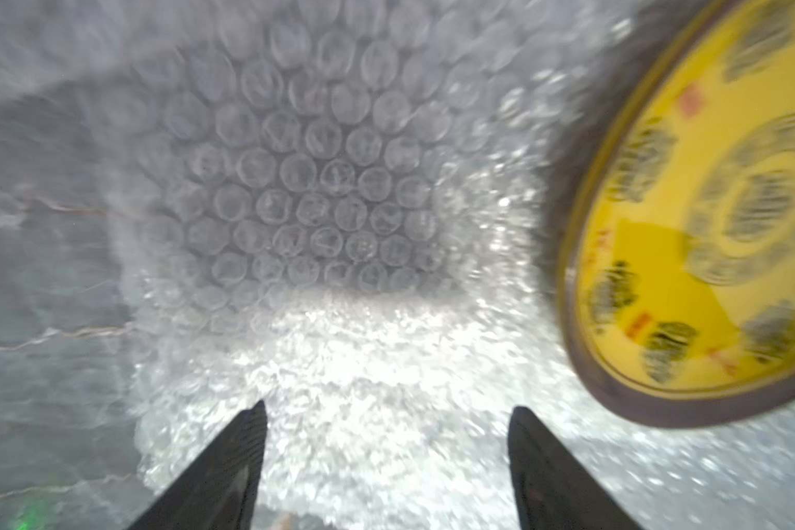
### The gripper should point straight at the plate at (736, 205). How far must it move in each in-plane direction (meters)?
0.114 right; 0.046 up

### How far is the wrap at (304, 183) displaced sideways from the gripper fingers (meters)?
0.019 left

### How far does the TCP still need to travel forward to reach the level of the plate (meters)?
0.038

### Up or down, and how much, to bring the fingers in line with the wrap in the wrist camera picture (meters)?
0.054 up

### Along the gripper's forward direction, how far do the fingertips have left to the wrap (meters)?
0.033

